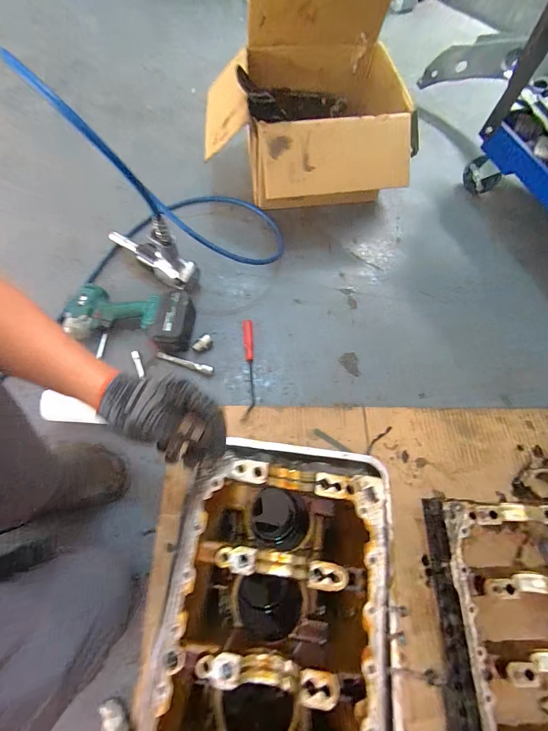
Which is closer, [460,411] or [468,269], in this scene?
[460,411]

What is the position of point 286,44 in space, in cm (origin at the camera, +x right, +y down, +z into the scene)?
(2.9, -80.0, 75.2)

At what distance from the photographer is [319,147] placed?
2.173 feet

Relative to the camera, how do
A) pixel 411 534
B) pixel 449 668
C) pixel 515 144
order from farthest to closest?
1. pixel 515 144
2. pixel 411 534
3. pixel 449 668

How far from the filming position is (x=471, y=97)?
1.014 meters

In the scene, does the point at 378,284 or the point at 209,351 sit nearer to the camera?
the point at 209,351

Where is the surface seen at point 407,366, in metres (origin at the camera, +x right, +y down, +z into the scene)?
(0.289, -0.003, 0.727)

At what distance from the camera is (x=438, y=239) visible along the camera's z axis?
89.2 cm

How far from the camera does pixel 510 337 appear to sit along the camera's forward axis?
77.0 centimetres

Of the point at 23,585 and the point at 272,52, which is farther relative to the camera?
the point at 272,52

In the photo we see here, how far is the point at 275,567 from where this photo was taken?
396mm

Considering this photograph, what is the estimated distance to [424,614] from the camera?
22.31 inches

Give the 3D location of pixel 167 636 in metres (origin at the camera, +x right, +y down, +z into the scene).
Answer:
(-0.110, 0.274, 0.346)

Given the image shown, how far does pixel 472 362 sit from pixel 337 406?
0.326 metres

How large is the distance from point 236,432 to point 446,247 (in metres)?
0.745

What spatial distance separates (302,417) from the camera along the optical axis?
26.07 inches

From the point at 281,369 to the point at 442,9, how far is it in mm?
1874

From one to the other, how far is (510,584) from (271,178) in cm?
81.7

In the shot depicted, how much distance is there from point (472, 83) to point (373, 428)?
1.145 m

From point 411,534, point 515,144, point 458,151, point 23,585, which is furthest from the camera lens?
point 458,151

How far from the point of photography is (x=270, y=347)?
2.361 feet

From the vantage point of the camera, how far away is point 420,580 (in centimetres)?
58.1

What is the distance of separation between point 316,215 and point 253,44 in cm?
42.5
